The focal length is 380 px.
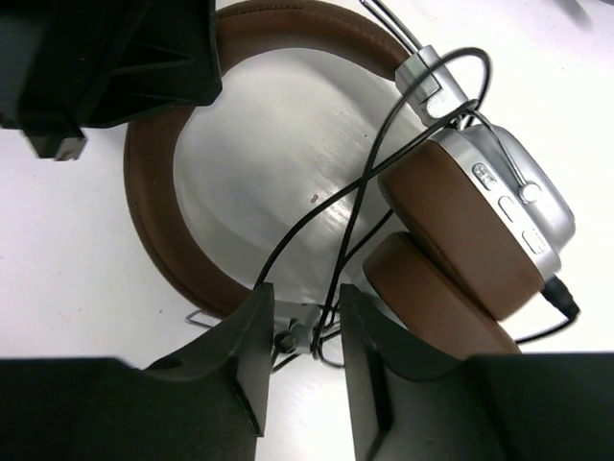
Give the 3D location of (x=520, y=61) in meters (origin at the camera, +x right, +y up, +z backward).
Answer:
(0.112, 0.094, -0.202)

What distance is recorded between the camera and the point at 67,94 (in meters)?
0.096

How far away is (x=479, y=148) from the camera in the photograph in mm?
118

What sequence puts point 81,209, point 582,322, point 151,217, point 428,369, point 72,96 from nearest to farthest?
point 428,369 < point 72,96 < point 151,217 < point 81,209 < point 582,322

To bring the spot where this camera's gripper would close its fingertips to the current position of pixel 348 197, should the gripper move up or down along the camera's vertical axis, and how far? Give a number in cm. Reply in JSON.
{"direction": "up", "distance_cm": 4.2}

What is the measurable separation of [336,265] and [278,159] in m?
0.065

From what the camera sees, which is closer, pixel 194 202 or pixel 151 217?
pixel 151 217

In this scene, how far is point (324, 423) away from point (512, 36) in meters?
0.239

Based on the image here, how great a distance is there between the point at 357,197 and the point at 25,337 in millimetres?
197

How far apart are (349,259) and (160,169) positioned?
0.107 meters

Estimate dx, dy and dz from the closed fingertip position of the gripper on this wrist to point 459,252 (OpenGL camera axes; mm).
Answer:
(48, 16, 32)

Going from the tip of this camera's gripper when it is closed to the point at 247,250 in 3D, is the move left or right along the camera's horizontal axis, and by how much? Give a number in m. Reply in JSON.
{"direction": "left", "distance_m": 0.034}

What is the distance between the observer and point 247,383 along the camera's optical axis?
3.63 inches

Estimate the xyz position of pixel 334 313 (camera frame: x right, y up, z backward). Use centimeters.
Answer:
(1.1, -4.3, -20.6)

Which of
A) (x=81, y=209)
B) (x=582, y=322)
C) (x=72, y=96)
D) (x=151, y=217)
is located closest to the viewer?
(x=72, y=96)

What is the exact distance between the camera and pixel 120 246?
0.202 metres

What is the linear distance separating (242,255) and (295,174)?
5.3 cm

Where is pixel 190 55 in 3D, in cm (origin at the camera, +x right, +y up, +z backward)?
(-4.7, 6.9, -14.4)

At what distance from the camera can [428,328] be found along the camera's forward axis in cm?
12.0

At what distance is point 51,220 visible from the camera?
7.81 inches

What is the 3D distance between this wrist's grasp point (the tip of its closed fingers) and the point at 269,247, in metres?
0.063

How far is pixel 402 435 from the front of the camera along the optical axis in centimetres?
6.1

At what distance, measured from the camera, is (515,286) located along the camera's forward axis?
116 mm

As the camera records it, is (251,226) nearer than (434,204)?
No

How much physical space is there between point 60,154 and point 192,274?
3.60 inches

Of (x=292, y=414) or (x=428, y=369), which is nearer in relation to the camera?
(x=428, y=369)

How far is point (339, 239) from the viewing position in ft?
0.682
